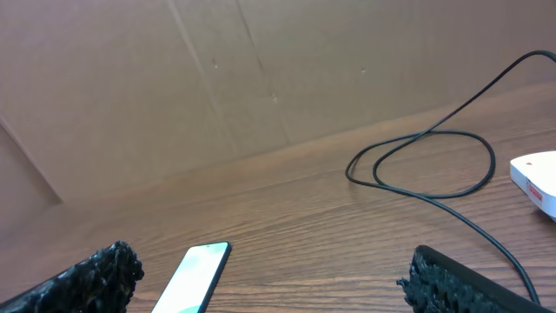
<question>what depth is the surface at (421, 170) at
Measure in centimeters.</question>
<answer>Approx. 40.1 cm</answer>
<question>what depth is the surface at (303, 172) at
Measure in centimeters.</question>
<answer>Approx. 52.3 cm</answer>
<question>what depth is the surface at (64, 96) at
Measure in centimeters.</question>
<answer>Approx. 74.3 cm</answer>
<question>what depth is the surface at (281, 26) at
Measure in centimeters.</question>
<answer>Approx. 55.0 cm</answer>
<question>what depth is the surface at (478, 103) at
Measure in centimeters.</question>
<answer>Approx. 50.6 cm</answer>
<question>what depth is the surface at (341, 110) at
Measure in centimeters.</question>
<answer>Approx. 59.9 cm</answer>
